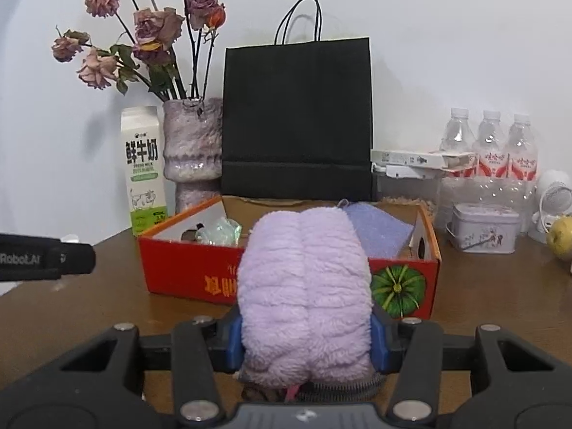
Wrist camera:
Question: Would you say the lilac towel at 305,277 or the cardboard box at 183,268 is farther from the camera?
A) the lilac towel
B) the cardboard box
Answer: B

Question: What's the minimum gripper opening that fits around the lilac towel at 305,277?
A) 3.0 inches
B) 1.7 inches
Answer: B

